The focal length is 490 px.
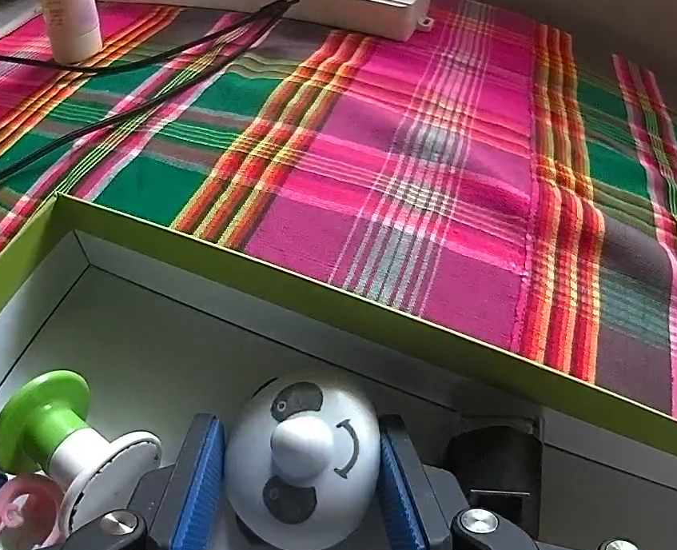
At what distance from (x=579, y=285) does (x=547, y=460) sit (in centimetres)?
7.4

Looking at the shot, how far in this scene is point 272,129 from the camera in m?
0.210

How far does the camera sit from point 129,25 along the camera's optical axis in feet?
0.941

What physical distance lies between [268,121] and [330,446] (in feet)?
0.517

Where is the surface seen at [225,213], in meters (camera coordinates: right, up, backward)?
(-0.041, 0.023, -0.177)

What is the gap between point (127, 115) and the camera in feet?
0.692

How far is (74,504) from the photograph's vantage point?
85mm

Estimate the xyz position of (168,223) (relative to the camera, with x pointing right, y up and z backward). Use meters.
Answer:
(-0.062, 0.019, -0.172)

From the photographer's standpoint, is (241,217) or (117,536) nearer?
(117,536)

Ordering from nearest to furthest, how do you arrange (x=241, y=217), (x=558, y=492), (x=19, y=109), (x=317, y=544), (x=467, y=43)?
(x=317, y=544) → (x=558, y=492) → (x=241, y=217) → (x=19, y=109) → (x=467, y=43)

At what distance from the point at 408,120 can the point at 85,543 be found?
0.691 feet

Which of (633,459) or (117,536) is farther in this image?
(633,459)

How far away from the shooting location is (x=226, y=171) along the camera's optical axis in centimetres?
19.0

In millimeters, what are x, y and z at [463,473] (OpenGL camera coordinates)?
(30, -46, -107)

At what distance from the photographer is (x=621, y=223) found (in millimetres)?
197

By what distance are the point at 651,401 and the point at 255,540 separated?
0.453ft

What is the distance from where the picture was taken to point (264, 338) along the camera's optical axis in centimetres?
14.4

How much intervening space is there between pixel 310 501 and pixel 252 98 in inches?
7.39

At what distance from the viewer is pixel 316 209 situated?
18.0 cm

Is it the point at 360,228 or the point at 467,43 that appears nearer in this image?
the point at 360,228

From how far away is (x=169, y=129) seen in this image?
0.674 feet

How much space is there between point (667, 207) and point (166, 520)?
25.7 centimetres

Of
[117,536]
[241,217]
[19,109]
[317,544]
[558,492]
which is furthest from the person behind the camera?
[19,109]
